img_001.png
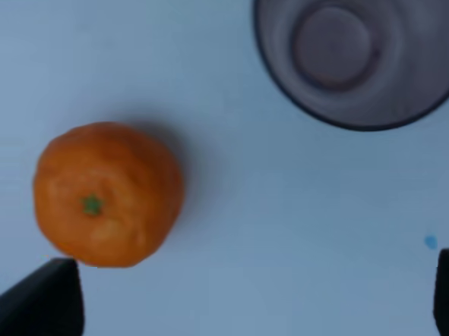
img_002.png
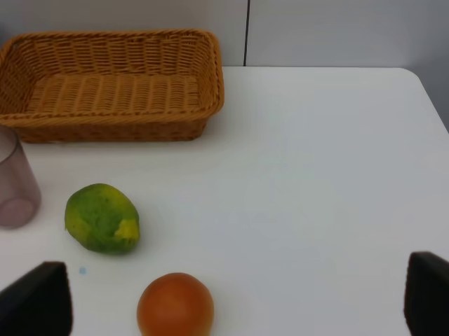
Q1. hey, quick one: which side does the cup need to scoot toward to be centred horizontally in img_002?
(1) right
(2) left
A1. (1)

